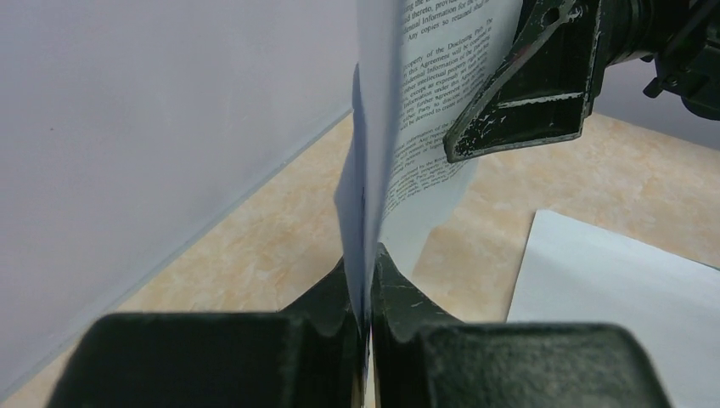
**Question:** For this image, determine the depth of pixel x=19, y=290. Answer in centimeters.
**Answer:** around 32.8 centimeters

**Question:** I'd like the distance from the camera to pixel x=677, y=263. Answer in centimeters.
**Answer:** around 42.9 centimeters

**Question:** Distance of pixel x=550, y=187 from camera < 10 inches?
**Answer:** no

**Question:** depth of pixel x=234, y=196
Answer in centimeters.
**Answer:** around 50.1 centimeters

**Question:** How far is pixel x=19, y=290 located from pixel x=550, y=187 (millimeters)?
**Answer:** around 610 millimeters

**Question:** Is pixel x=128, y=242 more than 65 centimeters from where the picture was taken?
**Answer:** no

